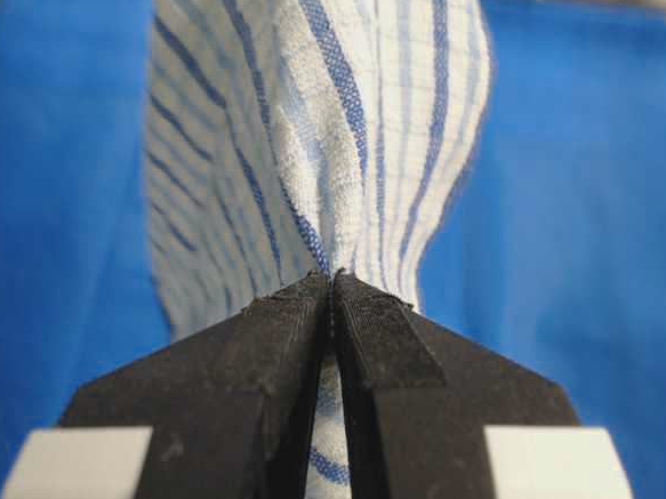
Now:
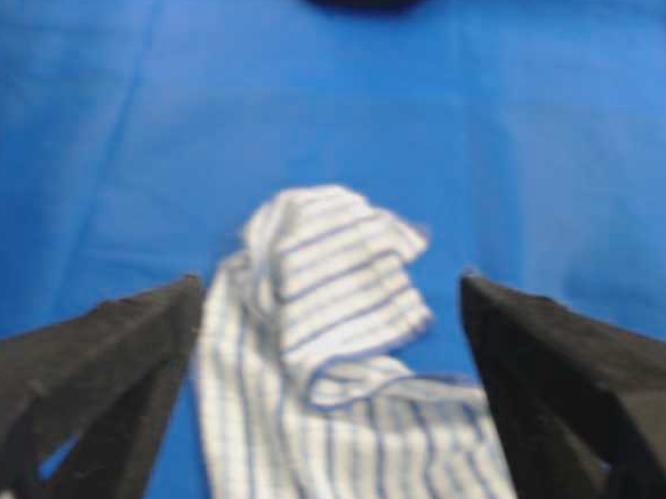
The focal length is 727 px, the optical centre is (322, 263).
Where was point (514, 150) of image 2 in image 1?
[503, 201]
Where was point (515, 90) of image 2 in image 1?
[509, 138]
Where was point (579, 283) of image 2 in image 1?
[549, 341]
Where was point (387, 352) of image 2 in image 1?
hidden
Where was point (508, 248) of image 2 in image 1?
[489, 303]
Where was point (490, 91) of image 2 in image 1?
[486, 138]
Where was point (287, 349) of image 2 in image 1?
hidden
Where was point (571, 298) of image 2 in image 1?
[541, 355]
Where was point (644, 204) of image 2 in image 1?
[616, 264]
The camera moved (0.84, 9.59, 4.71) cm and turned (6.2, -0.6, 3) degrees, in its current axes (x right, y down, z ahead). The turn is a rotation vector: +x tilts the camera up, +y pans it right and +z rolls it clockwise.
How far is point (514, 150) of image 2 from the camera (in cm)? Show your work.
In image 1: (503, 201)
Lens distortion: small
Corrected for the turn = (503, 201) rotated by (-6.2, 0.6, -3) degrees = (509, 270)
Parallax in y = 270 − 150 = 120 px
Pixels from centre = 270 − 263 = 7 px
Depth = (focal length × move down − pixels from centre × move ahead) / parallax = (727 × 9.59 − 7 × 4.71) / 120 = (6971.93 − 32.97) / 120 = 6938.96 / 120 = 57.8 cm
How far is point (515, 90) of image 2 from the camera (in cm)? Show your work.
In image 1: (509, 138)
Lens distortion: small
Corrected for the turn = (509, 138) rotated by (-6.2, 0.6, -3) degrees = (510, 208)
Parallax in y = 208 − 90 = 118 px
Pixels from centre = 208 − 263 = -55 px
Depth = (focal length × move down − pixels from centre × move ahead) / parallax = (727 × 9.59 − (-55) × 4.71) / 118 = (6971.93 − (-259.05)) / 118 = 7230.98 / 118 = 61.3 cm
